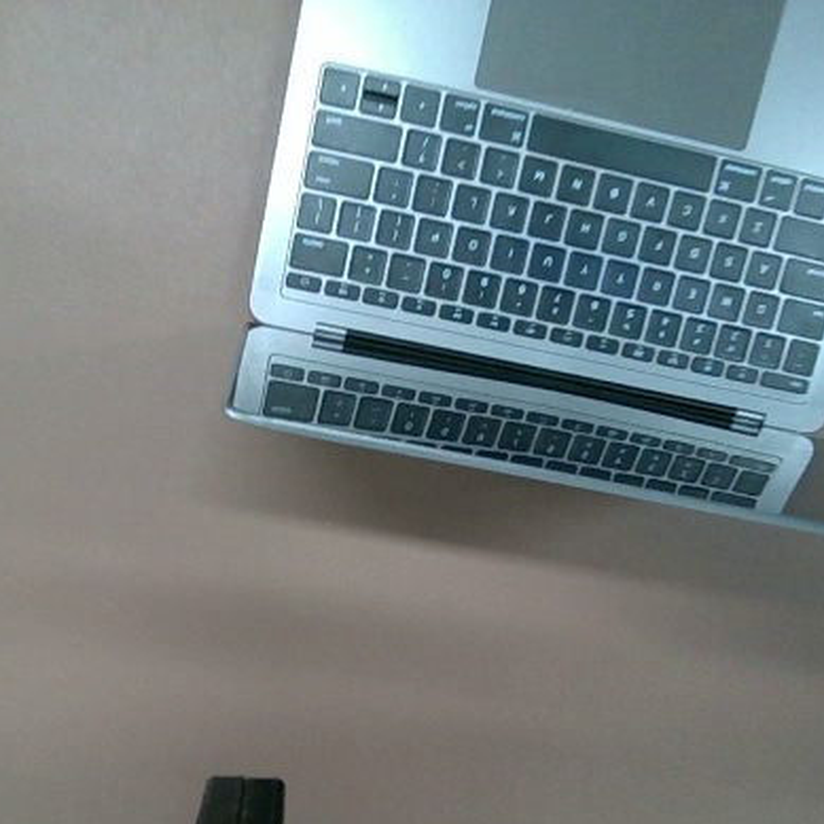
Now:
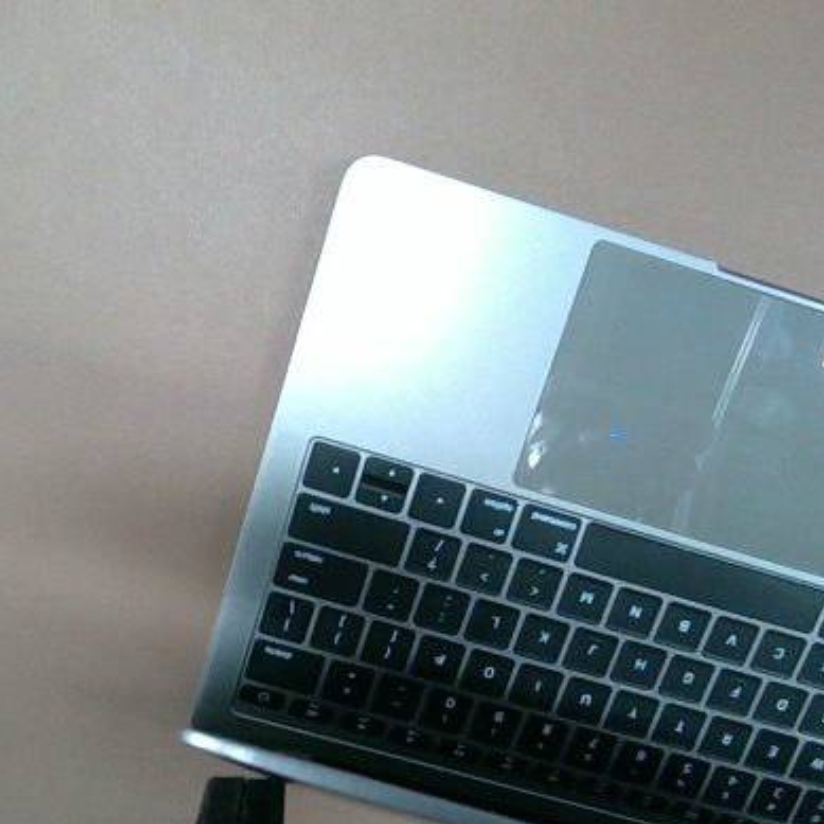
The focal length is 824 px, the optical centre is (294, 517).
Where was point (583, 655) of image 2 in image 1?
[542, 224]
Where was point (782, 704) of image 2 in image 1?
[694, 253]
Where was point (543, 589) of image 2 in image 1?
[506, 172]
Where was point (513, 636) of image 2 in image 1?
[488, 213]
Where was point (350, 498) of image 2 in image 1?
[356, 110]
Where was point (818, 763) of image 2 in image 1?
[727, 301]
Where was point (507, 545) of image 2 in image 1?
[476, 138]
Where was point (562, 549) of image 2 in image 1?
[517, 137]
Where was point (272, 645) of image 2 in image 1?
[307, 237]
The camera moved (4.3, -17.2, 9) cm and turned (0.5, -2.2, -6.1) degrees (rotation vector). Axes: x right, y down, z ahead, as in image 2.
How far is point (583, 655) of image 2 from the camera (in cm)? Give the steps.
Match in image 1: (542, 224)
Lens distortion: small
With the camera's turn undone = (542, 224) rotated by (-0.5, 2.2, 6.1) degrees = (606, 258)
Shift in y = 258 − 655 = -397 px
Pixels from centre = 258 − 517 = -259 px
Depth = (focal length × move down − pixels from centre × move ahead) / shift = (824 × (-17.2) − (-259) × 9) / (-397) = (-14172.8 − (-2331)) / (-397) = -11841.8 / (-397) = 29.8 cm
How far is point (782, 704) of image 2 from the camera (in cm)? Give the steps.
Match in image 1: (694, 253)
Lens distortion: small
With the camera's turn undone = (694, 253) rotated by (-0.5, 2.2, 6.1) degrees = (759, 302)
Shift in y = 302 − 704 = -402 px
Pixels from centre = 302 − 517 = -215 px
Depth = (focal length × move down − pixels from centre × move ahead) / shift = (824 × (-17.2) − (-215) × 9) / (-402) = (-14172.8 − (-1935)) / (-402) = -12237.8 / (-402) = 30.4 cm
